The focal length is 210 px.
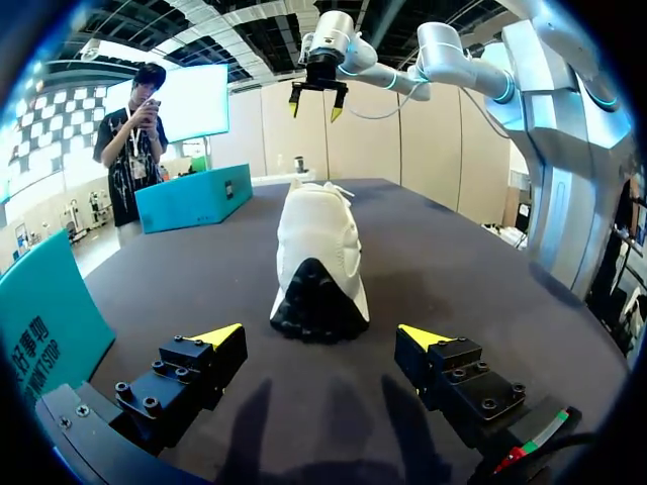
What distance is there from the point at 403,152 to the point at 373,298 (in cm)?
230.8

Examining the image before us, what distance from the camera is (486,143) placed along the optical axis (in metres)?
1.83

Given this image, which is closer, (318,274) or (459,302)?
(318,274)

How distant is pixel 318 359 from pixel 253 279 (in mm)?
152

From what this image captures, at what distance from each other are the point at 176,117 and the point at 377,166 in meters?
2.01

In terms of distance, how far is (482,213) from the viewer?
224.1 centimetres

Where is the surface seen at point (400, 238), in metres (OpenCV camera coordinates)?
(0.140, -0.015, 0.359)

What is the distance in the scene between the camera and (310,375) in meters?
0.14

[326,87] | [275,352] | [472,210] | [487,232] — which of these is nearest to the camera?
[275,352]

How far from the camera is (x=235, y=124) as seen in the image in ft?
7.21

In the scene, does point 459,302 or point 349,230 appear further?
point 459,302

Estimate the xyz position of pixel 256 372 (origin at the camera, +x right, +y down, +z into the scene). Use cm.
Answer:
(-5.2, 9.8, 14.3)

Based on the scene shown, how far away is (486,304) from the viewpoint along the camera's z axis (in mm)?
183

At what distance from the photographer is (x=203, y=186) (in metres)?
0.47

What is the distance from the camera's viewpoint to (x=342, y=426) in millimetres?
100

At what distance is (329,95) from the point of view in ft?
6.26

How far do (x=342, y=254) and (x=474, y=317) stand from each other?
0.16 meters

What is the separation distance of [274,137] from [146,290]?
2.40 metres

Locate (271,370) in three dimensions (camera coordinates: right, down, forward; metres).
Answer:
(-0.039, 0.097, 0.145)

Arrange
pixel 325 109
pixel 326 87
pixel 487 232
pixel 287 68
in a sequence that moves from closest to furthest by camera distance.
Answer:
pixel 487 232, pixel 326 87, pixel 325 109, pixel 287 68

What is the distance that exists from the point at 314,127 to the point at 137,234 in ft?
6.92

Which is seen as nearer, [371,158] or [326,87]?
[326,87]

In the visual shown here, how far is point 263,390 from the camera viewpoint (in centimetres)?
12.8
